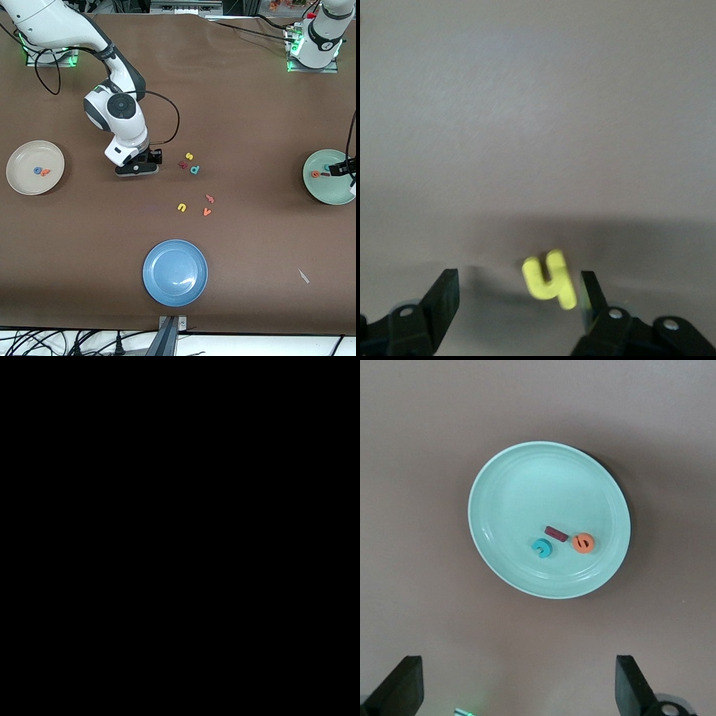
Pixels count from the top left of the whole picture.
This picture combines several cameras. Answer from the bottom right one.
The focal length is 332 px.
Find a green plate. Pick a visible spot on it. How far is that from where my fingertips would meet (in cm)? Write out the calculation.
Where the fingertips would meet: pixel (520, 663), depth ≈ 16.4 cm
Green plate: pixel (513, 500), depth ≈ 41.3 cm
Ahead = object depth - fingertip depth = 41.3 - 16.4 = 24.9 cm
Right of the fingertips ≈ -2.3 cm
Down from the fingertips ≈ -10.9 cm
Straight-line distance = sqrt(ahead^2 + right^2 + down^2) = sqrt(24.9^2 + (-2.3)^2 + (-10.9)^2) = 27.3 cm
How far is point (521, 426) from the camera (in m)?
0.378
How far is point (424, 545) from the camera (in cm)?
48.9
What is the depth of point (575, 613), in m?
0.458
